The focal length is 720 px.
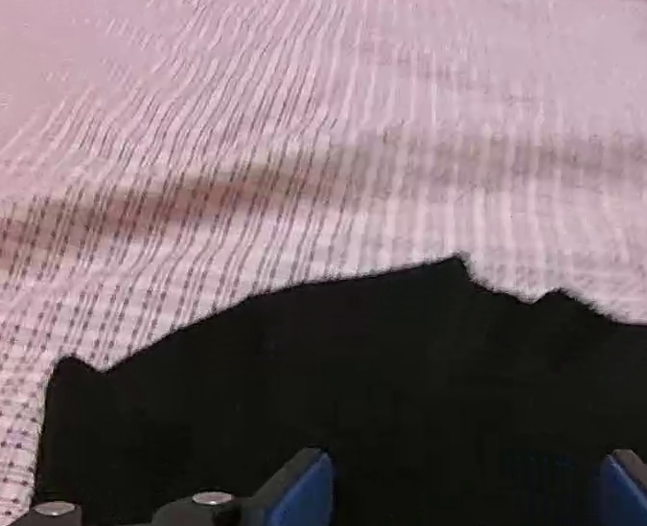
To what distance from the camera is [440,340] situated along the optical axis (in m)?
0.242

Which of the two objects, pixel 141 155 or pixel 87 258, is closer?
pixel 87 258

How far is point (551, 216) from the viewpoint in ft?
1.034

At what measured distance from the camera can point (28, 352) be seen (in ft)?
0.792

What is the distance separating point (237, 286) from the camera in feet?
0.889

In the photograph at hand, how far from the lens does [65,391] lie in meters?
0.212

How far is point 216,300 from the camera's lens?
0.265m

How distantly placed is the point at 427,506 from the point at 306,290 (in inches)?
3.82

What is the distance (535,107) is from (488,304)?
180 mm

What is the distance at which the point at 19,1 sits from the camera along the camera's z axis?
582 mm

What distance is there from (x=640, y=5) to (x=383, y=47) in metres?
0.354

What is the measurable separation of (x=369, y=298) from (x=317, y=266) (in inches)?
1.21

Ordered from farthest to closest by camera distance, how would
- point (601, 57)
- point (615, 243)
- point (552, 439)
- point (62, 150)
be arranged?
point (601, 57)
point (62, 150)
point (615, 243)
point (552, 439)

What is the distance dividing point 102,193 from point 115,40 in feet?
0.787

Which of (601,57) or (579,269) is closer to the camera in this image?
(579,269)

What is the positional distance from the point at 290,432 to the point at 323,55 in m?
0.308

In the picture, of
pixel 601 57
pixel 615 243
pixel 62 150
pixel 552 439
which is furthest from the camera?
pixel 601 57

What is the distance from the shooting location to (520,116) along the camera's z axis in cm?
37.8

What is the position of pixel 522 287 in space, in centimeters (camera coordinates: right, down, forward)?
(7.8, 1.0, 27.4)

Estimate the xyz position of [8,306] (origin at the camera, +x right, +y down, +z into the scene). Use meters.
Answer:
(-0.124, 0.015, 0.261)

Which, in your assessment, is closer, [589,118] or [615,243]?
[615,243]

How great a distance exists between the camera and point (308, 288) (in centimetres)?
26.2

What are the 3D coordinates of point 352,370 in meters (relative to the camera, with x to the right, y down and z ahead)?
(0.009, 0.034, 0.230)
